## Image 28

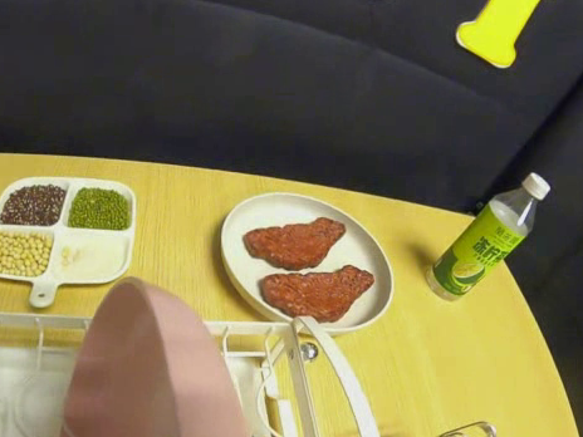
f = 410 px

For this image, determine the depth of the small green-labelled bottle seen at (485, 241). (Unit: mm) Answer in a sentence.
The depth is 459 mm.
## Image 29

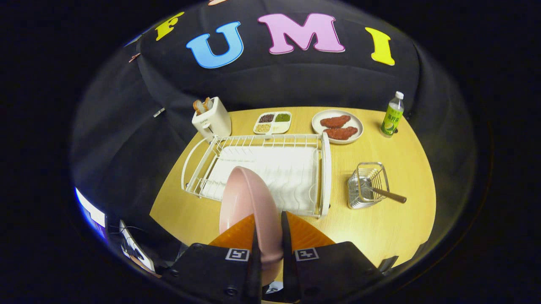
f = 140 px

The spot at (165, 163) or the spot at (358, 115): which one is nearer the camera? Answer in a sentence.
The closer one is the spot at (358, 115).
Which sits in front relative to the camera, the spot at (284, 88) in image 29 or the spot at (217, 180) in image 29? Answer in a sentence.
The spot at (217, 180) in image 29 is closer to the camera.
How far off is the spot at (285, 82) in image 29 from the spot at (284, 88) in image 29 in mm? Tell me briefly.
About 42 mm apart.
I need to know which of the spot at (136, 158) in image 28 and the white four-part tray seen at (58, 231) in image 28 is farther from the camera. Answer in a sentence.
The spot at (136, 158) in image 28, it's more distant.
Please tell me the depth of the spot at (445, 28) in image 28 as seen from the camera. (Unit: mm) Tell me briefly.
Around 557 mm.
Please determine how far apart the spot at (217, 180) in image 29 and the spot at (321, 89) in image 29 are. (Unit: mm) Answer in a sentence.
My estimate is 672 mm.
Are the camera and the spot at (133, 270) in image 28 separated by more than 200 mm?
yes
